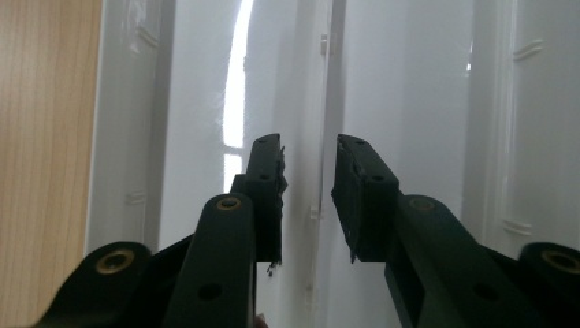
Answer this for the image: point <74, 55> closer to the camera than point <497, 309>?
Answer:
no
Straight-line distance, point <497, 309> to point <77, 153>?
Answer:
30.2 centimetres
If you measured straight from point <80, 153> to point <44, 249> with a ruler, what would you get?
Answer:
8.9 centimetres
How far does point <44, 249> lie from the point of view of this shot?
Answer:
25.5 centimetres
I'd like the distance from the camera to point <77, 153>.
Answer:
25.5 centimetres
